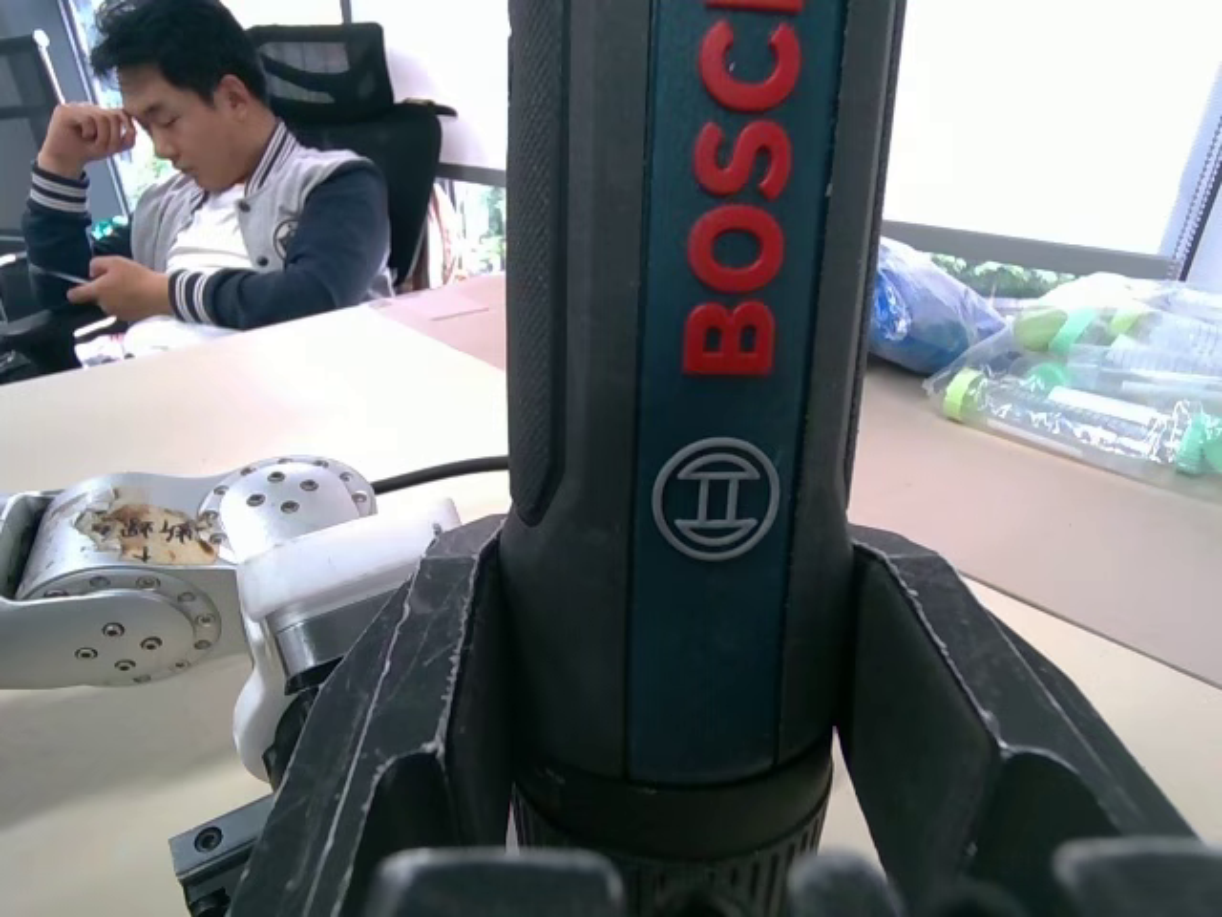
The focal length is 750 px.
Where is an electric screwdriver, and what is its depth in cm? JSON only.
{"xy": [697, 144], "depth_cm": 6.1}
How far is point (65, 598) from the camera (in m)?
0.210
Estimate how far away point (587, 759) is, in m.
0.076
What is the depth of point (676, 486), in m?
0.067
